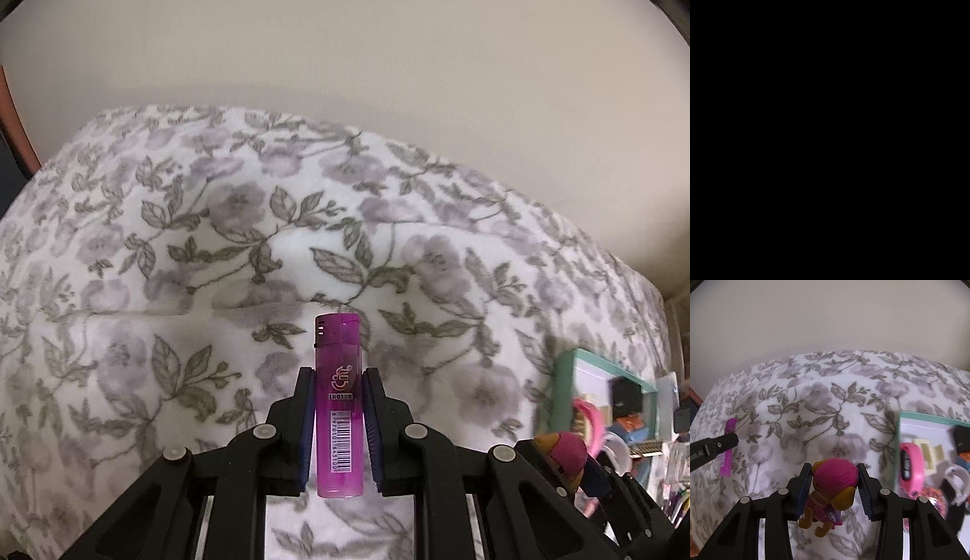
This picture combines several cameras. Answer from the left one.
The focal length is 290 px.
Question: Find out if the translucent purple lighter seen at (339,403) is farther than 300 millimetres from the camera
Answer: no

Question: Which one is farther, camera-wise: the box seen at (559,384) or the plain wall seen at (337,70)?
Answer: the plain wall

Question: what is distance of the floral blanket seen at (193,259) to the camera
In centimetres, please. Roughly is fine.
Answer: about 25 centimetres

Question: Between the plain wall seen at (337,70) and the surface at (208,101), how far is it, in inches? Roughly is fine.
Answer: about 9 inches

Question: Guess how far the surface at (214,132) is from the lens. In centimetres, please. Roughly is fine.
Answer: about 35 centimetres

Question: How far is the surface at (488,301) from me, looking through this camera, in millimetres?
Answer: about 261 millimetres

